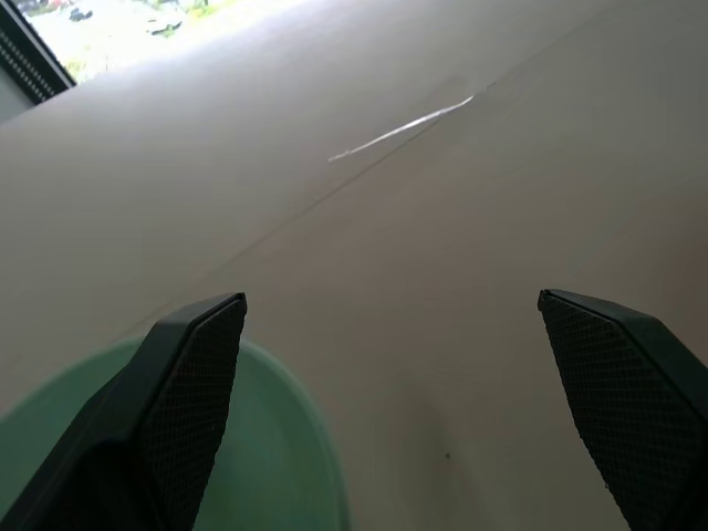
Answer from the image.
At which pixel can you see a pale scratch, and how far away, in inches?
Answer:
x=404, y=127, 11.2 inches
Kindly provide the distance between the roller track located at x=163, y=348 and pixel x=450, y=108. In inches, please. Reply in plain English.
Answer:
I can't find the roller track in this picture.
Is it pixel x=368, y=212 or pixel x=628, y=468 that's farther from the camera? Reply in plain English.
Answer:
Pixel x=368, y=212 is the farther one.
